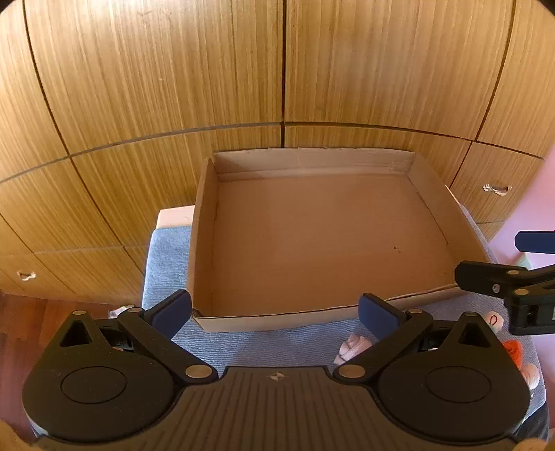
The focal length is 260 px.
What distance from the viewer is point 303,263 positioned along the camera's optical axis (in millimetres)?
319

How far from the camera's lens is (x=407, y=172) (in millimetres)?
422

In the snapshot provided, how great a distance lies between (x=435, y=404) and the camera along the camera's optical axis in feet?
0.141

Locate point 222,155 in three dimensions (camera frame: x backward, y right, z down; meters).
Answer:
(-0.355, -0.080, -0.115)

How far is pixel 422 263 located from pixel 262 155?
0.908 feet

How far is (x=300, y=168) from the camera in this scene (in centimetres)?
39.4

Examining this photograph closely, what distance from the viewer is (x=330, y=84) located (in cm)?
29.1

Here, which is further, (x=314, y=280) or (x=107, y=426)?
(x=314, y=280)

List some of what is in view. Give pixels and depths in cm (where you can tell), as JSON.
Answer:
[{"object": "shallow empty cardboard box", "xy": [208, 222], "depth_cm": 30.1}, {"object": "red-brown wood floor", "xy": [35, 319]}, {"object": "blue towel", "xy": [167, 257], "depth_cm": 30.5}]

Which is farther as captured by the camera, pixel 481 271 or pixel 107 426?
pixel 481 271

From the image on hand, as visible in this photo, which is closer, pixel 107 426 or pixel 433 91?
pixel 107 426

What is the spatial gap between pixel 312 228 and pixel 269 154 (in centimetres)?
12.5

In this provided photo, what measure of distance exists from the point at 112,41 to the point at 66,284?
646mm

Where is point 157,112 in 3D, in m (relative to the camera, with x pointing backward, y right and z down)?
(-0.280, -0.154, -0.157)

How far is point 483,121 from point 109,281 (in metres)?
0.925

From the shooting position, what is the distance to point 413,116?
0.342 m

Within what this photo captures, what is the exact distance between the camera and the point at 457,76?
0.280 metres

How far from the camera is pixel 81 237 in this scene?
41.9 cm
